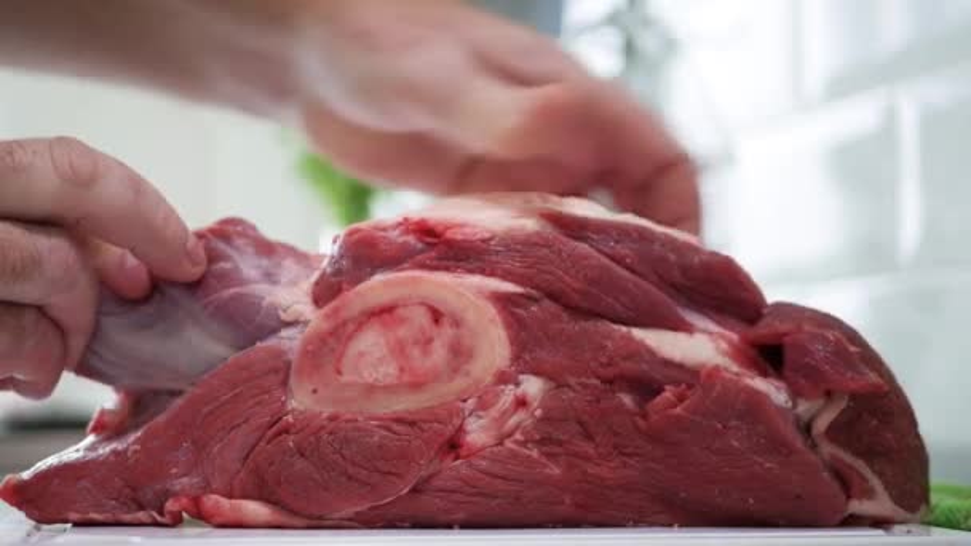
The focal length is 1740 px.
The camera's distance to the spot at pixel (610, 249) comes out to 46.2 cm.
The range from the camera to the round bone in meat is 44.4 cm.
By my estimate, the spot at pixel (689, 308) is 47.1 cm from the camera.
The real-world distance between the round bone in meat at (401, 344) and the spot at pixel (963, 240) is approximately 24.0 cm.
